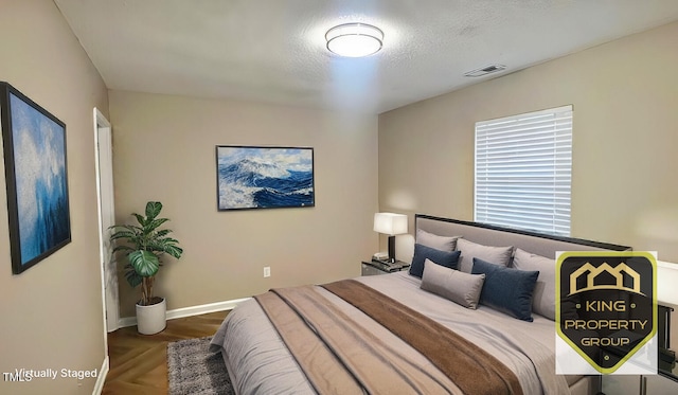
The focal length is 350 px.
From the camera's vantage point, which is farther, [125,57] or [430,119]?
[430,119]

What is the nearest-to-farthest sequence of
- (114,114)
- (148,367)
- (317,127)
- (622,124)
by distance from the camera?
1. (622,124)
2. (148,367)
3. (114,114)
4. (317,127)

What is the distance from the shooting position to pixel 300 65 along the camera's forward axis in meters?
2.85

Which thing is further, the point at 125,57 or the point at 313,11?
the point at 125,57

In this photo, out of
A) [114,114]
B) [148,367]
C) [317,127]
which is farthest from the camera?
[317,127]

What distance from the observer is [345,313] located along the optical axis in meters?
2.52

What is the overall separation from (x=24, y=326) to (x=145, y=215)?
260 centimetres

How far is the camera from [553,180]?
2842 millimetres

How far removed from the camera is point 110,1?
1.83 meters

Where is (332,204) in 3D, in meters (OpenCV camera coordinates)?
(-0.10, 0.10, 4.80)

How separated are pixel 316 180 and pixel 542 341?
10.5 ft

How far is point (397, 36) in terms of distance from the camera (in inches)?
90.0

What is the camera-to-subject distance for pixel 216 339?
9.39 feet

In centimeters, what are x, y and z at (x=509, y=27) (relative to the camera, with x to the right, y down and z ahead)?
(107, -107, 217)

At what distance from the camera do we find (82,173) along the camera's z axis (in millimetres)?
2273

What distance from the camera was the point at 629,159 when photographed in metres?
2.35

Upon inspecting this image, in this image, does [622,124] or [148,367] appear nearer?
[622,124]

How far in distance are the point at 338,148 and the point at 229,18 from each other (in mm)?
2873

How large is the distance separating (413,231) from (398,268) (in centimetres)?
57

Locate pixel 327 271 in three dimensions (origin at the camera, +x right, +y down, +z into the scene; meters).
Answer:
(-0.16, 1.04, 4.83)

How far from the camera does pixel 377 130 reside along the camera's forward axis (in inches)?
199

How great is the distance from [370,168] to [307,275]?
69.1 inches

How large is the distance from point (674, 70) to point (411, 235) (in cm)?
286
